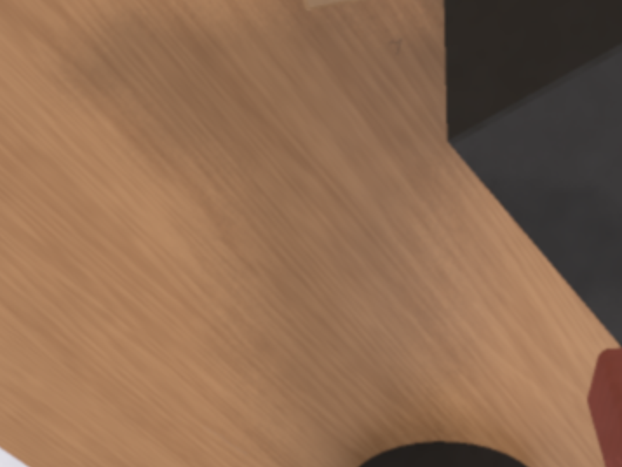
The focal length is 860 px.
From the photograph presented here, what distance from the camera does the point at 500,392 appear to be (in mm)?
337

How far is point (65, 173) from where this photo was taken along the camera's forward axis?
0.284 metres

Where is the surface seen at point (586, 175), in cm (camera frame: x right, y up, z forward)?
(4.9, 1.0, 15.1)

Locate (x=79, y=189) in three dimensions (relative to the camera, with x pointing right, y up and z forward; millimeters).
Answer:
(-76, 15, 288)

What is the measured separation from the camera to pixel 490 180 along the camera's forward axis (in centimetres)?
15.4

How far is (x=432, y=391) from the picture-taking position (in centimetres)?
34.0

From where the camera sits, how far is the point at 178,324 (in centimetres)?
32.9

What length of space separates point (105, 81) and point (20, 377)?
157 mm

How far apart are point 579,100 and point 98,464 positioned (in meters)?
0.320

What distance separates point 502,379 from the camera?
1.086 ft

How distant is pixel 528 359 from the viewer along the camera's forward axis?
1.056 feet

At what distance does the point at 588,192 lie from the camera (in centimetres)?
15.4

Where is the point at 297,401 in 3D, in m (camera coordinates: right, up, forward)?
(-0.006, -0.068, 0.353)

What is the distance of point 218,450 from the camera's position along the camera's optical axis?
0.382m
